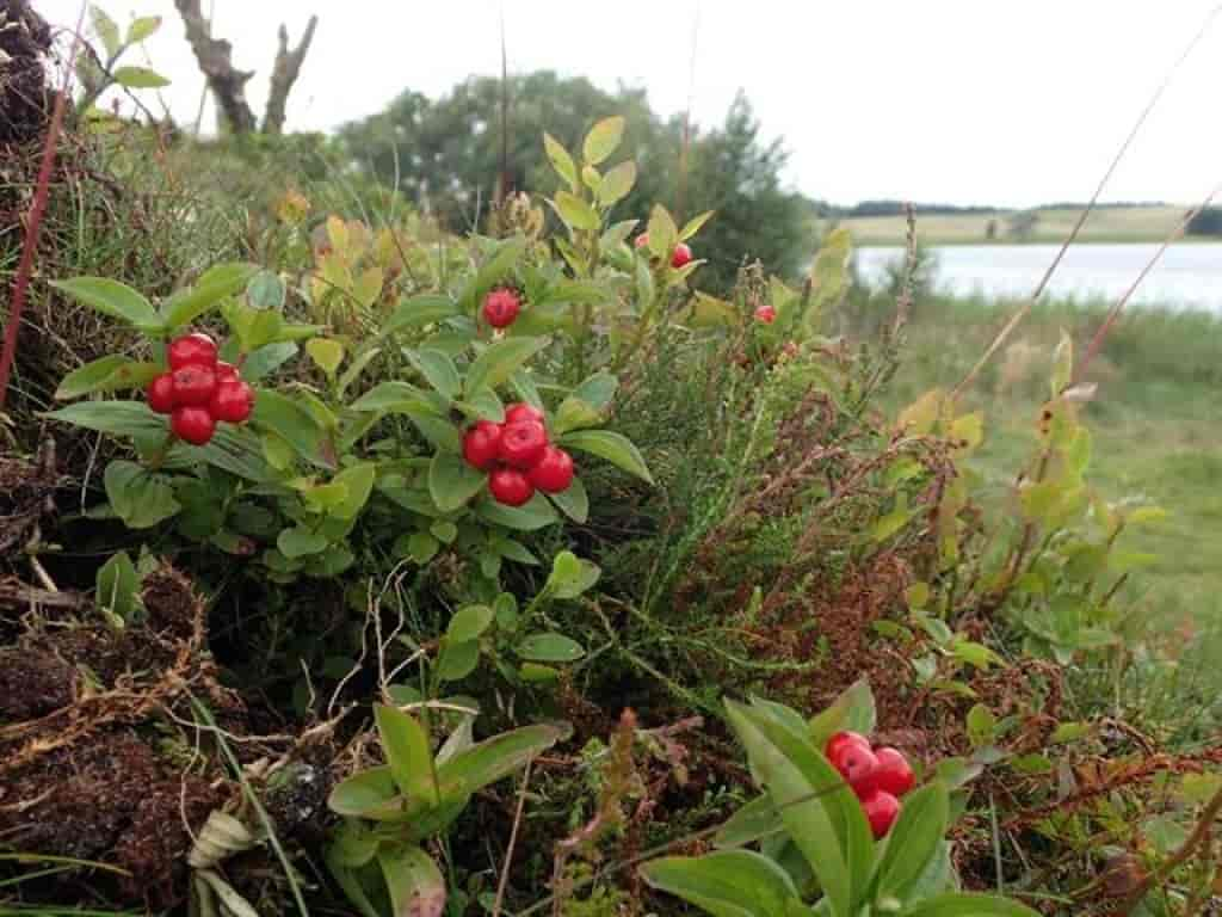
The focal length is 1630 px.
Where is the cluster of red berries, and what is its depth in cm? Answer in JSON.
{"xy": [199, 391], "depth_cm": 34.4}
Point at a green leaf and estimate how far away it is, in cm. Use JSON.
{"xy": [499, 757], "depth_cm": 32.8}
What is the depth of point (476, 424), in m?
0.359
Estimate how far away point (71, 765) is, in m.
0.323
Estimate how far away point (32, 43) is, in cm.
40.3
